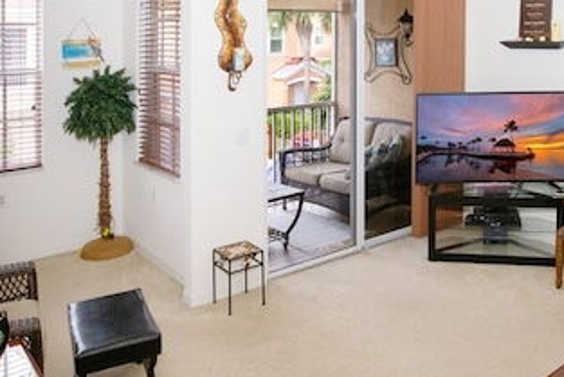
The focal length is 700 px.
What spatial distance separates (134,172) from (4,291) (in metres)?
2.50

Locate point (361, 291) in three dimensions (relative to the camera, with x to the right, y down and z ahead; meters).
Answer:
(0.59, 0.76, 5.12)

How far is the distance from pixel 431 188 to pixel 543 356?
226 centimetres

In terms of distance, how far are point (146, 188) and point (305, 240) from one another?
4.55ft

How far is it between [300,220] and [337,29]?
5.90 feet

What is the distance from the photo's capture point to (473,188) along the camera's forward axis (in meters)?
5.73

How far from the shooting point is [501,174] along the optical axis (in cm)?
556

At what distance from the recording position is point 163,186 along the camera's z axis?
569 centimetres

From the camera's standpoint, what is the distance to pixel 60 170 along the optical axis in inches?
247

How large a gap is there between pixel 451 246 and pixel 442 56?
66.7 inches

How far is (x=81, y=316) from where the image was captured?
12.5ft

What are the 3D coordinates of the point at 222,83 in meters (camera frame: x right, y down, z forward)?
(-0.39, -0.72, 4.93)

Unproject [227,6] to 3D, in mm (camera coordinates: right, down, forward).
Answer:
(-349, -1230, 4837)

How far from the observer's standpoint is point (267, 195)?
5.39m

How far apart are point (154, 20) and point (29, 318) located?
306cm

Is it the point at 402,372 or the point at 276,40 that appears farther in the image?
the point at 276,40

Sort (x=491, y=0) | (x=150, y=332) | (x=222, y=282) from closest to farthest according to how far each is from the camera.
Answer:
(x=150, y=332) < (x=222, y=282) < (x=491, y=0)

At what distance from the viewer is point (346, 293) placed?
5095mm

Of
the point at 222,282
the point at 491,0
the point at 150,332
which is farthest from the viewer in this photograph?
the point at 491,0

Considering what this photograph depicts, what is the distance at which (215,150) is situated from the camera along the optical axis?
4.99 meters

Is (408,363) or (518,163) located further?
(518,163)

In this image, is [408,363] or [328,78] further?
[328,78]

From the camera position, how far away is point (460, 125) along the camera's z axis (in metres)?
5.64
